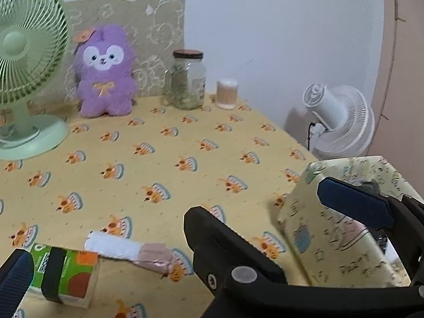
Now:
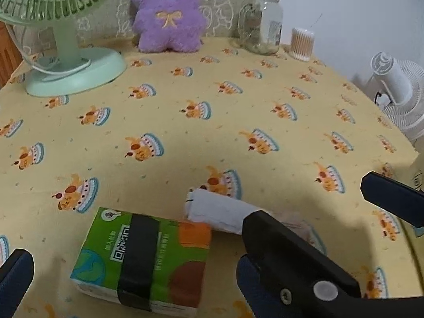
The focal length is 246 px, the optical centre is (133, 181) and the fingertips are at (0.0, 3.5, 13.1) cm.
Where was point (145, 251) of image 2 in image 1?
[56, 267]
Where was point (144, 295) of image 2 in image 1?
[55, 292]
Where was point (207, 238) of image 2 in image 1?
[94, 260]
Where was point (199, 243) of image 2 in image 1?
[88, 262]
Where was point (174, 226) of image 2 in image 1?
[74, 253]
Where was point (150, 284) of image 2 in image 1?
[58, 285]
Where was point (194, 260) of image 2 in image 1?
[84, 272]
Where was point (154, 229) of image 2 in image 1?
[63, 254]
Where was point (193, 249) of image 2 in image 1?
[84, 266]
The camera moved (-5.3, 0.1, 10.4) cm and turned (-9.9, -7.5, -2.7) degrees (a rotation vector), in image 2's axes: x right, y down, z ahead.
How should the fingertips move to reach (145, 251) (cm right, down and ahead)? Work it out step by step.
Match in image 1: (56, 267)
Lens distortion: too large to triangulate
Estimated depth ~ 13.3 cm
Right of the camera = (x - centre x) * depth / focal length = (145 - 133) * 13.3 / 246 = 0.6 cm
Down from the camera = (y - centre y) * depth / focal length = (251 - 181) * 13.3 / 246 = 3.8 cm
Offset = (right, down, depth) - fingertips = (0.6, 3.8, 13.3) - (0.0, 3.5, 13.1) = (0.6, 0.3, 0.2) cm
If I closed now, would that point be between the fingertips? yes
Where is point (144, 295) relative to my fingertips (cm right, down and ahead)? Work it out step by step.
Match in image 1: (55, 292)
Lens distortion: too large to triangulate
Estimated depth ~ 11.6 cm
Right of the camera ~ 0.6 cm
Down from the camera ~ 5.8 cm
Offset = (right, down, depth) - fingertips = (0.6, 5.8, 11.6) - (0.0, 3.5, 13.1) = (0.6, 2.3, -1.5) cm
If I closed now, would that point be between the fingertips? no
